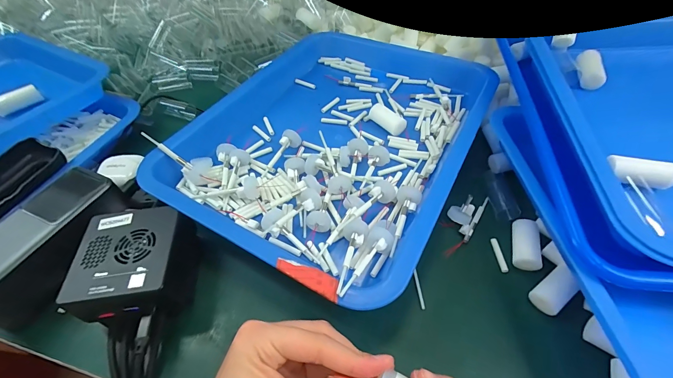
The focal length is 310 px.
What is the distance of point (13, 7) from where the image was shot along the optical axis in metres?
0.629

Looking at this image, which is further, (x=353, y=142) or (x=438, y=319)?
(x=353, y=142)

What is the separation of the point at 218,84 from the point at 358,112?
22.2 centimetres

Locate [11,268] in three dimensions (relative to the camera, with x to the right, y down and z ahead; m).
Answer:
(-0.245, 0.060, 0.236)

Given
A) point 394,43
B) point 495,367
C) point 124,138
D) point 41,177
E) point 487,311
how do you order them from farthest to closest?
point 394,43, point 124,138, point 41,177, point 487,311, point 495,367

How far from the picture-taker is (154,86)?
454mm

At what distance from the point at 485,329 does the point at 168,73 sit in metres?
0.516

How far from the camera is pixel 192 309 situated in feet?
0.845

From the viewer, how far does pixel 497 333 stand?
23.6cm

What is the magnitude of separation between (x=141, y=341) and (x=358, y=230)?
0.173 m

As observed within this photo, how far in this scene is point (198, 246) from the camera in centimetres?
28.6

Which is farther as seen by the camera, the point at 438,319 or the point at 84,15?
the point at 84,15

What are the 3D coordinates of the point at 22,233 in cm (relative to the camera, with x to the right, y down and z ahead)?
(-24.8, 3.5, 24.7)

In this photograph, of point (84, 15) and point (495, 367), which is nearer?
point (495, 367)

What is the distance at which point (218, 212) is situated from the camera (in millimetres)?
284

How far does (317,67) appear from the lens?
43.8 cm

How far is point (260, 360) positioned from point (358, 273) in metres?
0.083

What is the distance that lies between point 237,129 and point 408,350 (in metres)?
0.274

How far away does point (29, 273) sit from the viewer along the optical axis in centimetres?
24.8

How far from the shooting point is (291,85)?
41.5 cm

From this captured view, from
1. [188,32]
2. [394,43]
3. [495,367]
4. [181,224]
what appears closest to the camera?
[495,367]

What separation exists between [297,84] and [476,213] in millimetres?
272

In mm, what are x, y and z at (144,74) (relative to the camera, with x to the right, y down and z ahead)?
(-276, -165, 451)
